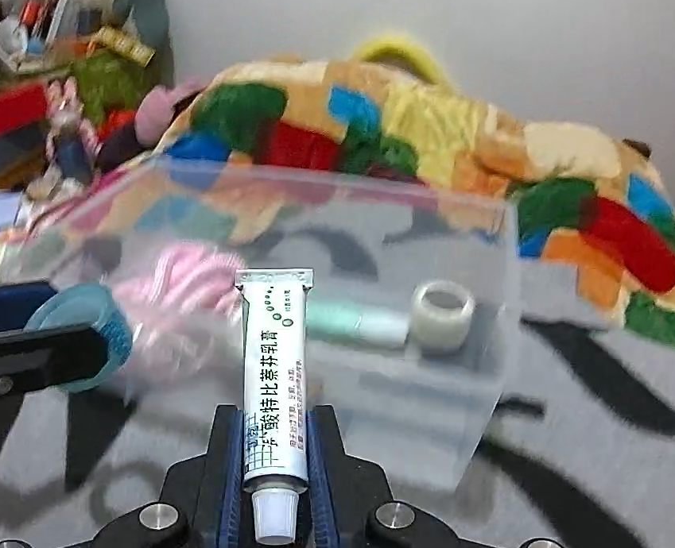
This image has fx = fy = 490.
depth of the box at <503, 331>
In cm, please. 19.4
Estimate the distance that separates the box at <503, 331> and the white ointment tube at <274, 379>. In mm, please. 112
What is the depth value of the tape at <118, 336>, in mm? 150
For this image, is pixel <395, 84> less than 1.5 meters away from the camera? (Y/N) Y
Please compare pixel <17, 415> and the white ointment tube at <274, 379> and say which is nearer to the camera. white ointment tube at <274, 379>
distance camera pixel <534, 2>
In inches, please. 53.3
